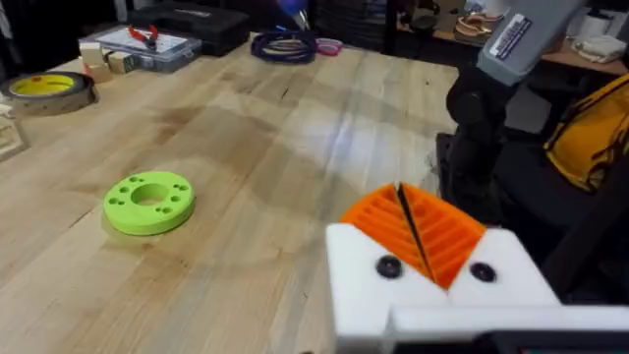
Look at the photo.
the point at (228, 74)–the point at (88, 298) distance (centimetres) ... 51.5
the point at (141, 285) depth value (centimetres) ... 31.5
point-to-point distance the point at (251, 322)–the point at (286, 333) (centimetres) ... 3.1
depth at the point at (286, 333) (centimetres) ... 29.3
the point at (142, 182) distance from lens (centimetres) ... 39.6
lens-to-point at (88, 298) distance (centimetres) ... 30.0
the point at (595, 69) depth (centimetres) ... 138.6
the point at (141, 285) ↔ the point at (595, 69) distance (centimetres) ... 172.5
